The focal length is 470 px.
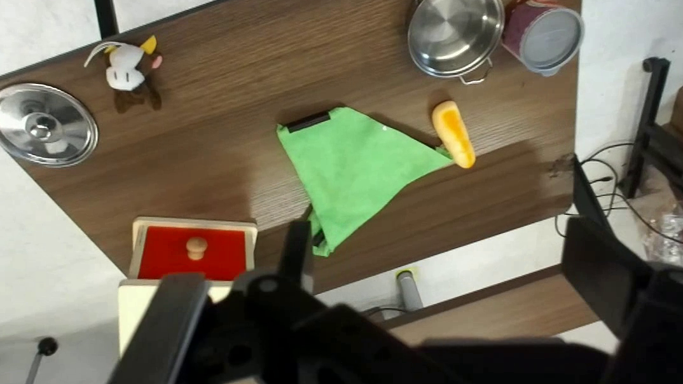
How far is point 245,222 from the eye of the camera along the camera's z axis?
2.001 feet

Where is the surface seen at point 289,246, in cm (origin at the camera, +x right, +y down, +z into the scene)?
(-1.5, 1.6, 13.9)

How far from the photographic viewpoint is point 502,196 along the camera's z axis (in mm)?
642

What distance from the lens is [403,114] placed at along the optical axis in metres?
0.538

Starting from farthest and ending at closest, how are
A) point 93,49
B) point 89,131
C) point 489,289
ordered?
point 489,289
point 89,131
point 93,49

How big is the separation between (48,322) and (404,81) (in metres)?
1.643

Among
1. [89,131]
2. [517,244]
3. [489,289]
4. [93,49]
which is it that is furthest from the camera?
[517,244]

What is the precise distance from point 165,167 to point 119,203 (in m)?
0.078

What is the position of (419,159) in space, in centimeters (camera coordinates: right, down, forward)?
(9.6, -3.9, 56.8)

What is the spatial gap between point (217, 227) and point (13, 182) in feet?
3.165

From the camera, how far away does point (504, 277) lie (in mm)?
1631

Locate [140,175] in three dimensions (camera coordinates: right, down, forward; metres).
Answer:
(-0.230, -0.019, 0.545)

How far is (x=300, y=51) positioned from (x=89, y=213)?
1.051 feet

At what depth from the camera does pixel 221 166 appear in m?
0.552

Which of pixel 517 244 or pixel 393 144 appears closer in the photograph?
pixel 393 144

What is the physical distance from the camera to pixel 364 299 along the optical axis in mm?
1551

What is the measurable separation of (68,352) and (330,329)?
2.004 meters

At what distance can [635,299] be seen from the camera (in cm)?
12.2

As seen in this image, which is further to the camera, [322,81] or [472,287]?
[472,287]

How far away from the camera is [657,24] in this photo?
1222 millimetres

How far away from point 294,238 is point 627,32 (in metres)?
1.410

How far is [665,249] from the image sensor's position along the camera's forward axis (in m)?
1.366
